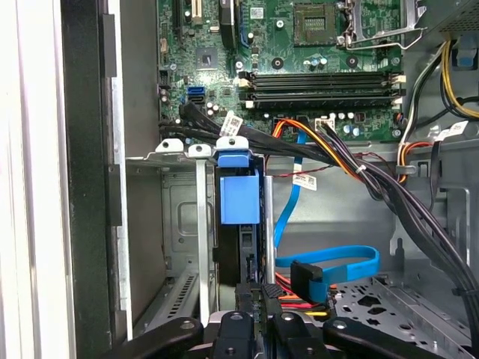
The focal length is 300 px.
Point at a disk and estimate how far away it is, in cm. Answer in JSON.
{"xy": [239, 200], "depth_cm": 16.2}
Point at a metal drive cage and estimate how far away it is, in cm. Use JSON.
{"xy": [203, 232], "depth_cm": 16.6}
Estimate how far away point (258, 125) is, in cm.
30.0
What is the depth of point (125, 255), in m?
0.155
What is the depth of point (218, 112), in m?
0.298
